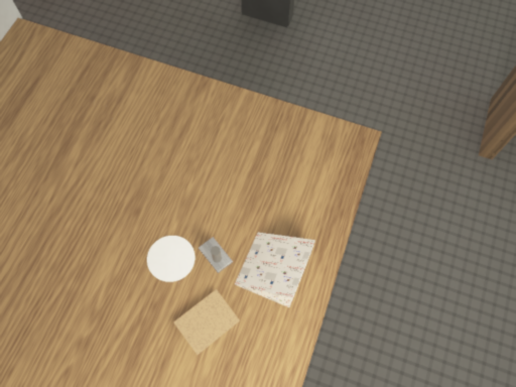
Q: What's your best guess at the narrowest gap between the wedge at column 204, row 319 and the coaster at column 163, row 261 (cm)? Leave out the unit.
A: 6.0
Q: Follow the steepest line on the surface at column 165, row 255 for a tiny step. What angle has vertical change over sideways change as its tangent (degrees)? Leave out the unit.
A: 0
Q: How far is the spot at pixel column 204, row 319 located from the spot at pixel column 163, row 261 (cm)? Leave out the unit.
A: 13.9
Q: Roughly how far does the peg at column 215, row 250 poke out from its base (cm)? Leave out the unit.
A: 4.7
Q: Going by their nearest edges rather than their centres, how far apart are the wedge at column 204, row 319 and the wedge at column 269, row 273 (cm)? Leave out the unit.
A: 3.4
